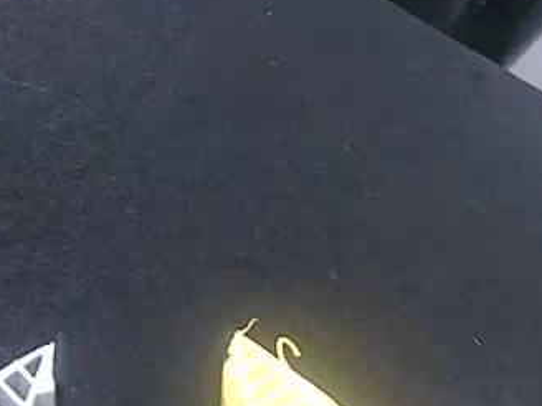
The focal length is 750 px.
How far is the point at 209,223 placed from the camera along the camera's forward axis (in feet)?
0.94

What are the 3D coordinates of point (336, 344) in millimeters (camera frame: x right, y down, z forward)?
(24, 51, 277)

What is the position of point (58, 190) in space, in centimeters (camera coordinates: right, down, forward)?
(-7.6, -0.5, 26.3)

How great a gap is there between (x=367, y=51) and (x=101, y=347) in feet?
0.76

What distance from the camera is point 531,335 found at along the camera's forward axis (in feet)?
1.06

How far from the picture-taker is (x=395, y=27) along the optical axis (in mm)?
429

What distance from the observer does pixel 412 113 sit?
0.39 metres

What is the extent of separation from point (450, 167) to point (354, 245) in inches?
3.29

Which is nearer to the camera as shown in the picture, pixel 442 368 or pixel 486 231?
pixel 442 368

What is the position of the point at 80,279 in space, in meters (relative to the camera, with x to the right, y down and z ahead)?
(-0.064, 0.026, 0.245)

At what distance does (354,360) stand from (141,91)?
13.8 centimetres

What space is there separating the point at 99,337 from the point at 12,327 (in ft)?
0.09

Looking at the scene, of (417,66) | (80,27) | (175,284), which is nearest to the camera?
(175,284)

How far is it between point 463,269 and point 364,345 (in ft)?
0.23

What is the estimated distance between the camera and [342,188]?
13.01 inches

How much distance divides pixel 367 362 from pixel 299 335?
0.089ft

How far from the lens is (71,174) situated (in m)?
0.27

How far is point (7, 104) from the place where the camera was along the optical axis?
0.28 metres

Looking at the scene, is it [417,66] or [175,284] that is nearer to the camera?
[175,284]

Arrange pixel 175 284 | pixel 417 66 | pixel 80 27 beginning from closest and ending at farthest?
pixel 175 284, pixel 80 27, pixel 417 66

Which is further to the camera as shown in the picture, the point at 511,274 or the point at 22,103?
the point at 511,274

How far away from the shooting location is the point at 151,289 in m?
0.26

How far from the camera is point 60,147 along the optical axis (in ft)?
0.90
